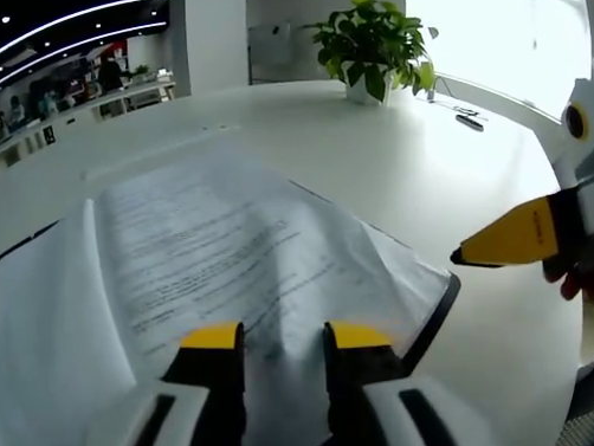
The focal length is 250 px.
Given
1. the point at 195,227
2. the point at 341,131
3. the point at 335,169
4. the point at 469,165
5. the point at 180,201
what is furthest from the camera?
the point at 341,131

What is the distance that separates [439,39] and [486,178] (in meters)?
2.09

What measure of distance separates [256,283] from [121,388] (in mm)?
103

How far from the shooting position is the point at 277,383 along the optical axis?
0.319ft

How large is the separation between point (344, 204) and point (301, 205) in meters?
0.04

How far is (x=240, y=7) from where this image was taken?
6.480ft

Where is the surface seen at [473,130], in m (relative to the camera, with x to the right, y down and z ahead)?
(0.516, -0.256, 0.551)

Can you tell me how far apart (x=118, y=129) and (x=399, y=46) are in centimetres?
75.6

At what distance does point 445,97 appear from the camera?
1.14m

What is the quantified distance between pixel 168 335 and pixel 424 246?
19.2 cm

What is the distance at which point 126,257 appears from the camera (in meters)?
0.15

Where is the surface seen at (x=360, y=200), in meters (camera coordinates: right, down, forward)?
(0.062, -0.022, 0.237)

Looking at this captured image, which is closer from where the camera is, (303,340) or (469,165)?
(303,340)

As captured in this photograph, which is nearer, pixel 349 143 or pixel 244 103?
pixel 349 143

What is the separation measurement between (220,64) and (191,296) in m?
2.90

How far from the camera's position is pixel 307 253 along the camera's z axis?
166mm

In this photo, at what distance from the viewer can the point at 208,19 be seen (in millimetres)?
1848

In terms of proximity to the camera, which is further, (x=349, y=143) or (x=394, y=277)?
(x=349, y=143)

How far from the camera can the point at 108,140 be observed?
436mm

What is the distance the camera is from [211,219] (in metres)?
0.20

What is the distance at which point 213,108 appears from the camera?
59.5 centimetres

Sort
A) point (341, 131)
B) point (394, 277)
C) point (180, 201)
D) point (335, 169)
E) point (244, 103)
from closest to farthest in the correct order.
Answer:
1. point (394, 277)
2. point (180, 201)
3. point (335, 169)
4. point (341, 131)
5. point (244, 103)

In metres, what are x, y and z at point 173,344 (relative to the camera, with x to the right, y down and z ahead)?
(-0.063, 0.065, 0.107)
